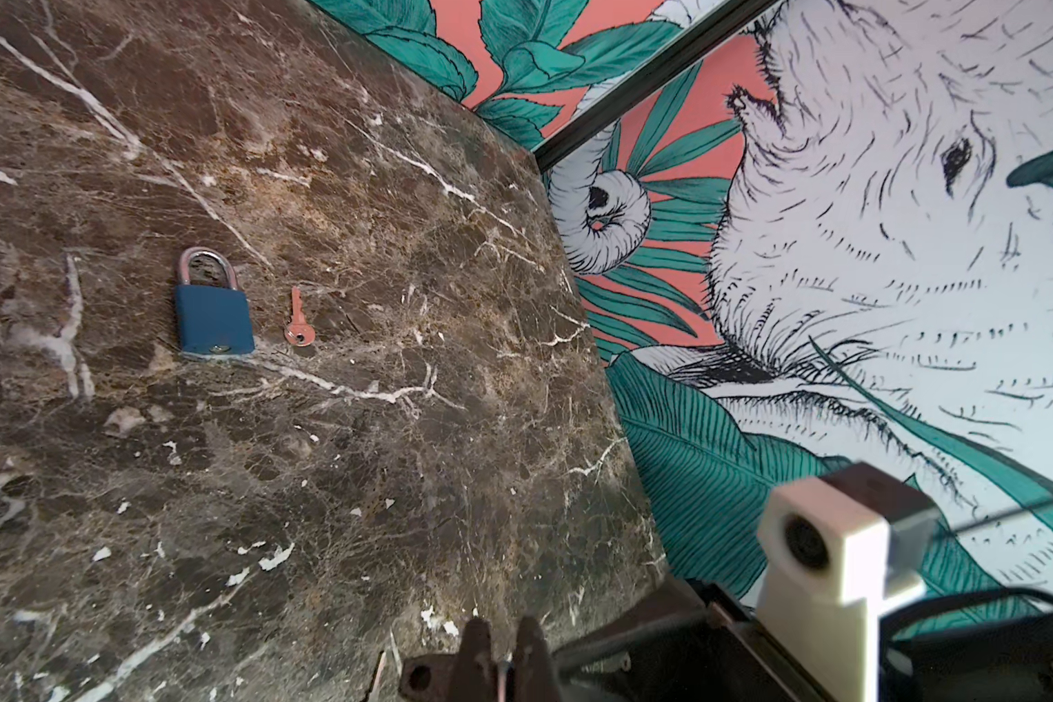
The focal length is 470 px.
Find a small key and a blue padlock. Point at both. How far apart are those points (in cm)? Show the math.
Small key: at (301, 333), depth ≈ 32.1 cm
Blue padlock: at (209, 307), depth ≈ 26.9 cm
Difference in the image plane ≈ 3.1 cm
Depth difference = 32.1 - 26.9 = 5.2 cm
Straight-line distance = √(difference in the image plane² + depth difference²) = √(3.1² + 5.2²) = 6.1 cm
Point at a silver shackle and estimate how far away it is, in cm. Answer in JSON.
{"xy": [191, 252], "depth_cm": 27.5}
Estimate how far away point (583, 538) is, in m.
0.53
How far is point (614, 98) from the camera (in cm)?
76.9
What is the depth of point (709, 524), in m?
0.73
